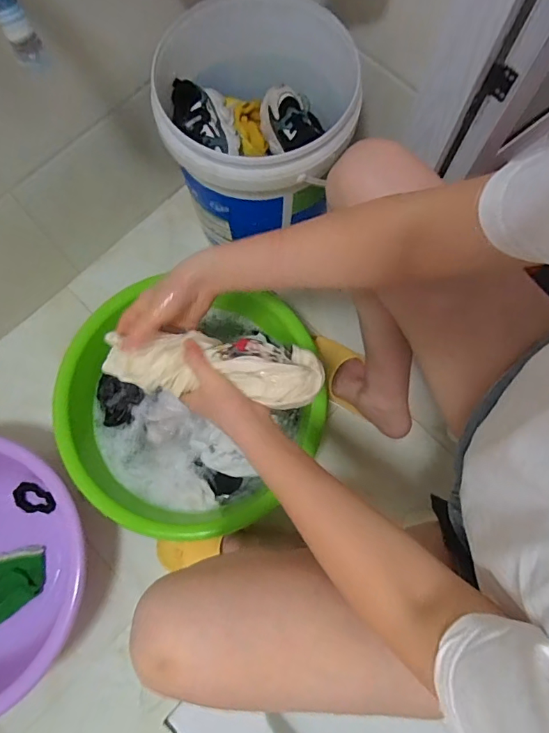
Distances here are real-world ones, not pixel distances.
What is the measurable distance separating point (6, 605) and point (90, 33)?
90.7 centimetres

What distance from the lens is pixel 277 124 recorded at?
75.0 cm

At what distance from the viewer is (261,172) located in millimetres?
643

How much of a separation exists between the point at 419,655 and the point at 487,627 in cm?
6.4

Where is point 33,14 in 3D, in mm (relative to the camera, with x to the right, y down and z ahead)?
(-302, -438, 573)

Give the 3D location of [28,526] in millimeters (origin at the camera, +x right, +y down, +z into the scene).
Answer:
(-456, 295, 827)

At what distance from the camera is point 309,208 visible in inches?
30.78

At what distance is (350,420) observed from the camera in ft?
2.87

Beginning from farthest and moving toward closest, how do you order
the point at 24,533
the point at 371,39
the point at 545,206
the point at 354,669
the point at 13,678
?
1. the point at 24,533
2. the point at 371,39
3. the point at 13,678
4. the point at 354,669
5. the point at 545,206

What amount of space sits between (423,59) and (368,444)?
2.155ft

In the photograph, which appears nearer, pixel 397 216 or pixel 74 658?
pixel 397 216

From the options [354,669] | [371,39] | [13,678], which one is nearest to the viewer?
[354,669]

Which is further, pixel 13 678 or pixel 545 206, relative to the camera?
pixel 13 678

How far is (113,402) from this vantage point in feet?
2.71

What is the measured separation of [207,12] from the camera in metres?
0.69

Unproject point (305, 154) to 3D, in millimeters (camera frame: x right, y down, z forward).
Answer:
(41, -291, 640)

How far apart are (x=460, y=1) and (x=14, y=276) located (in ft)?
2.76

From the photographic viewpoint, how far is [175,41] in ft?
2.32

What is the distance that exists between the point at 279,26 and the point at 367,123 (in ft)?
0.74

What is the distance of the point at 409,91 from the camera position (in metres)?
0.79

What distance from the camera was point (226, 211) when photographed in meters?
0.76

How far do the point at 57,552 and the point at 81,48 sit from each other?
2.652 feet

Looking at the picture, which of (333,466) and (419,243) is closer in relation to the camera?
(419,243)
